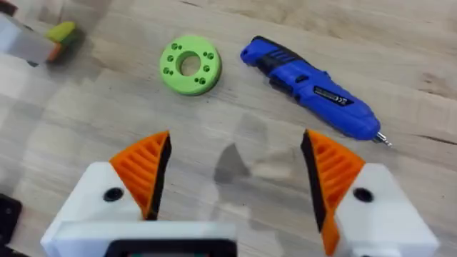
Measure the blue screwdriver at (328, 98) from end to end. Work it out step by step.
Real size ≈ 23.2 cm
Opposite edges: (249, 43), (390, 142)
Size in pixels = √((390 - 249)² + (142 - 43)²) = 172 px
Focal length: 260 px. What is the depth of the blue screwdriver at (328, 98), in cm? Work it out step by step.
Depth = focal length × real size / size in pixels = 260 × 23.2 / 172 = 35.1 cm
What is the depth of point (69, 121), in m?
0.420
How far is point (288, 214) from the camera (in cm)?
35.8
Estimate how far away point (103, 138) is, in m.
0.409
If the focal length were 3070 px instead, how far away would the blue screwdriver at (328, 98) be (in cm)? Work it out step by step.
Depth = focal length × real size / size in pixels = 3070 × 23.2 / 172 = 414.1 cm
